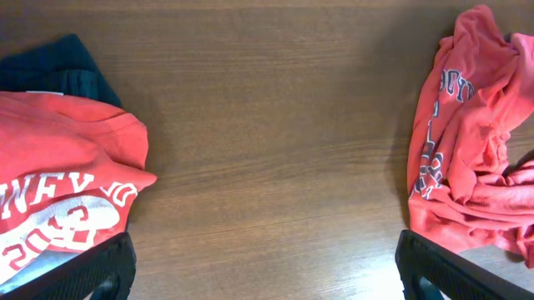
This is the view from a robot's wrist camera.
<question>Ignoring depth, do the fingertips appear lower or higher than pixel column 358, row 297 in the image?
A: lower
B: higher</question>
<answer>B: higher</answer>
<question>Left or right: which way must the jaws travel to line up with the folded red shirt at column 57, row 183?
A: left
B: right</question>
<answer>A: left</answer>
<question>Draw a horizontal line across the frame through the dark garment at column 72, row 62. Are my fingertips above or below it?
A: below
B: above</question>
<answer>A: below</answer>
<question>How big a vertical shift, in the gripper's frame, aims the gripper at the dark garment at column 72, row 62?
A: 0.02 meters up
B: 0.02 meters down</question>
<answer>A: 0.02 meters up</answer>
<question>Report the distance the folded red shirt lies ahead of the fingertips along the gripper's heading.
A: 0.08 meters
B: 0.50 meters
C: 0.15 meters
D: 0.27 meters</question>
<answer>C: 0.15 meters</answer>
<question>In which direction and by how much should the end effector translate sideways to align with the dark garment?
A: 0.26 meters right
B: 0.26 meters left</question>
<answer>B: 0.26 meters left</answer>
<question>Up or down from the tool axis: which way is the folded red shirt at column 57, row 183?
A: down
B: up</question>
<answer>A: down</answer>
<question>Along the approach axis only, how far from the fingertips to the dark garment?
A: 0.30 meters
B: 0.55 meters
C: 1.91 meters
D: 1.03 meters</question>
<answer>A: 0.30 meters</answer>
